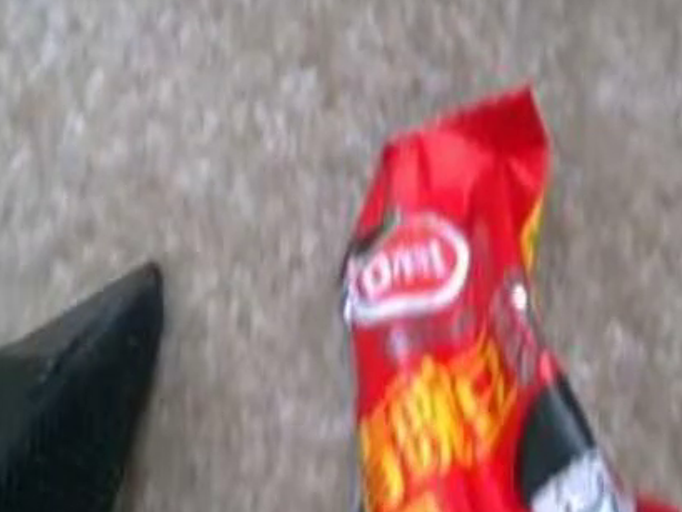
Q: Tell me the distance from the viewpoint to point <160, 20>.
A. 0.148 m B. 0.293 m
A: A
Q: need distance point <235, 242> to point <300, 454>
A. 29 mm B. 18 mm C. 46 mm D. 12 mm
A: A
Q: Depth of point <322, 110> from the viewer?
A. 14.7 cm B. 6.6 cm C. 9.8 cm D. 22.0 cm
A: A
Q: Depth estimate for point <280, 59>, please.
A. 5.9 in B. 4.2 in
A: A
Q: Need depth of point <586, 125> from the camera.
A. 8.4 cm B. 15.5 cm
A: B
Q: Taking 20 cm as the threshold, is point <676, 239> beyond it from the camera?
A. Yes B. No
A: B
